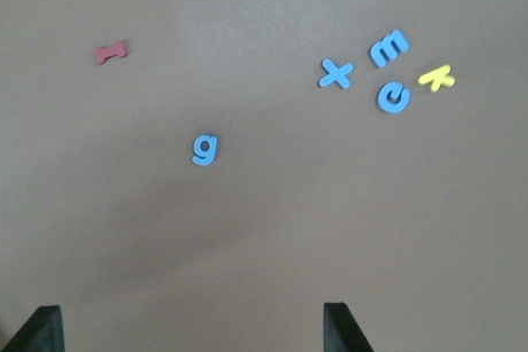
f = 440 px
If I add a logo on one half, which half makes it overlap the red letter seen at (111, 53), right or left?
A. left B. right

A

If columns are counted from the image's right edge, is the red letter seen at (111, 53)'s column number minus the blue letters's positive or negative?
A. negative B. positive

B

Would a right-to-left scan of this photo reach the blue letters before the yellow letter seen at (436, 79)?
A. no B. yes

A

After flipping this image so top swaps with bottom, is the yellow letter seen at (436, 79) on the right or left?
A. left B. right

B

